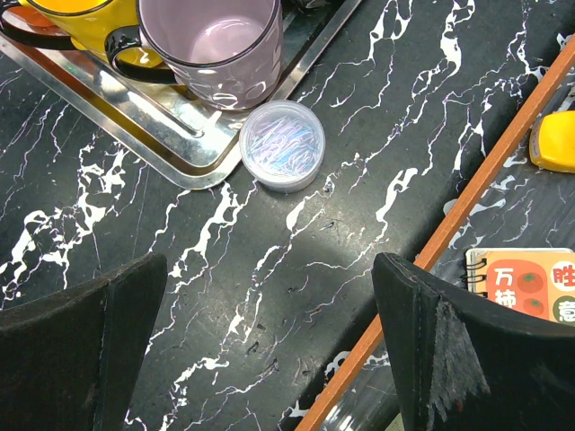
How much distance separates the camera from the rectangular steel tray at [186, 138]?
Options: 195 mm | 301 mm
301 mm

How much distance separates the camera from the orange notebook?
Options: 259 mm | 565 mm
259 mm

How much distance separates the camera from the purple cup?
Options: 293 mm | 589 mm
293 mm

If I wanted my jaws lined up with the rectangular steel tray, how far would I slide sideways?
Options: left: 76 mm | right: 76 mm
left: 76 mm

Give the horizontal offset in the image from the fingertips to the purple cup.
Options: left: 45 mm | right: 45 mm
left: 45 mm

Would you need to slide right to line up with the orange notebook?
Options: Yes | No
Yes

